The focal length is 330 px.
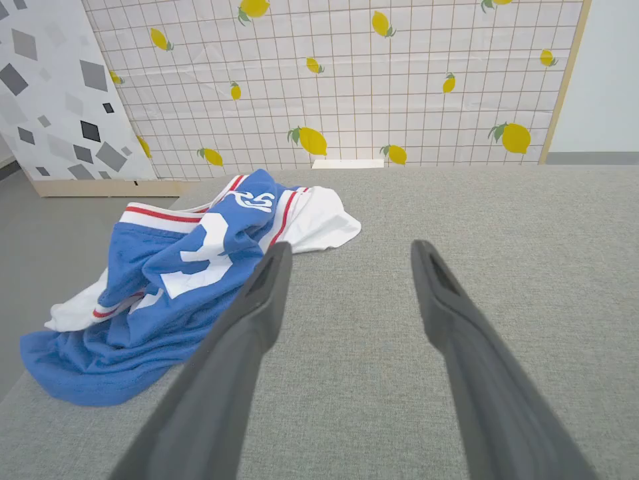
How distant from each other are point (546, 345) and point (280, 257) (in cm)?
22.5

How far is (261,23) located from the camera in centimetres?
80.0

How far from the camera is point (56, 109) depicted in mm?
1046

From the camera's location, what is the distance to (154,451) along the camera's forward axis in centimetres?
5.3

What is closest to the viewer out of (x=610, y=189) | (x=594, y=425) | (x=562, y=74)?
(x=594, y=425)

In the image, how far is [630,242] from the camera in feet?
0.938

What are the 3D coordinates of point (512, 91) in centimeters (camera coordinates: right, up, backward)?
(50.8, 39.0, -80.1)

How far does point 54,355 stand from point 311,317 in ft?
0.697

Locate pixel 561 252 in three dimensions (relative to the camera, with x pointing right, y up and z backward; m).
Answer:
(0.226, -0.012, -0.287)

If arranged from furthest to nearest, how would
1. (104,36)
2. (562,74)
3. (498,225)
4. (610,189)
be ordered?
1. (104,36)
2. (562,74)
3. (610,189)
4. (498,225)

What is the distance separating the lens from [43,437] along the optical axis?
238mm

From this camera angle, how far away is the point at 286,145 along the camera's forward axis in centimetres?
100.6

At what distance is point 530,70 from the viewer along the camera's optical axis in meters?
0.763

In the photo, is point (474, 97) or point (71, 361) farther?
point (474, 97)

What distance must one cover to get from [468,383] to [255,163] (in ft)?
3.470

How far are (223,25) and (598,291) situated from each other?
0.950 metres

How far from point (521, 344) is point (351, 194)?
253mm

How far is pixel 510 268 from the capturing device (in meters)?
0.279

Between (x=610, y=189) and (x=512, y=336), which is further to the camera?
(x=610, y=189)

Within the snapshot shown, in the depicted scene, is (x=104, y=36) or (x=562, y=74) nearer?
(x=562, y=74)

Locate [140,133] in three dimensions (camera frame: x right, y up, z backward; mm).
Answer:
(-578, 348, -1059)

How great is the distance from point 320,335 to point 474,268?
5.92 inches

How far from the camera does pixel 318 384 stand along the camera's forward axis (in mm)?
231
